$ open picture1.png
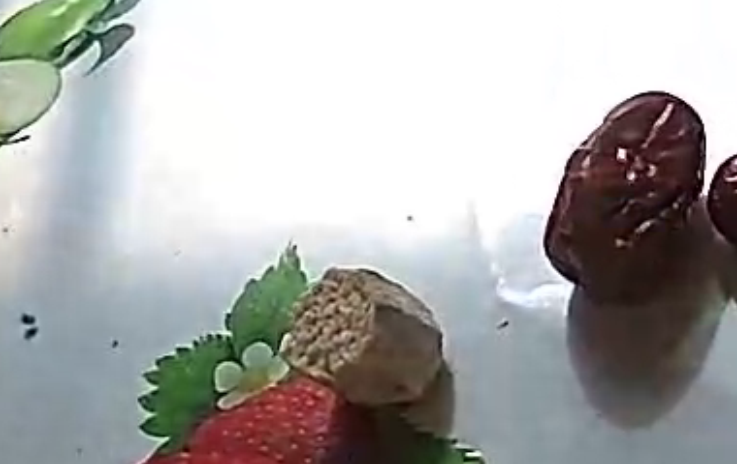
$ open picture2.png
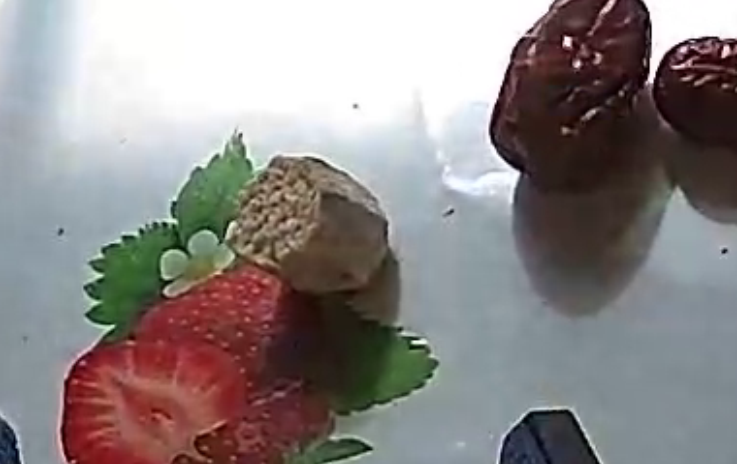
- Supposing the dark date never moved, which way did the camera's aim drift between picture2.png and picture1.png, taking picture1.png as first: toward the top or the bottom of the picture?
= the bottom
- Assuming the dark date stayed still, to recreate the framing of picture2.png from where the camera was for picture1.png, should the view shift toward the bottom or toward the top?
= toward the bottom
